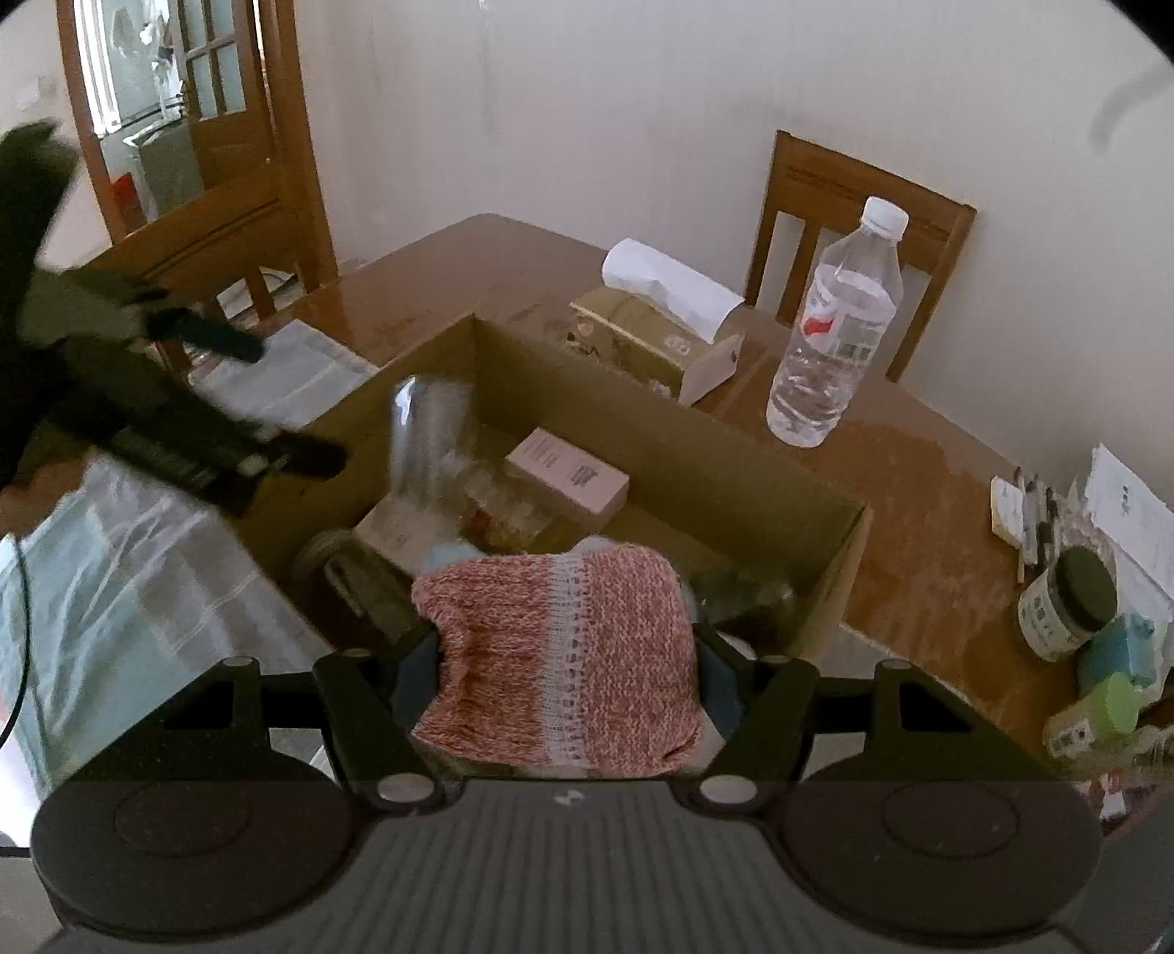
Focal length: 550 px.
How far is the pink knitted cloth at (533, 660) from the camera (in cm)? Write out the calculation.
True size ≈ 5.7 cm
Endpoints: (442, 660), (695, 660)
Size in pixels = 695 − 442 = 253 px
Distance from the camera = focal length × true size ÷ size in pixels = 550 × 5.7 ÷ 253 = 12.4 cm
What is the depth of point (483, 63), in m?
1.015
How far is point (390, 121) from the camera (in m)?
1.300
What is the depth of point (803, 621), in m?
0.285
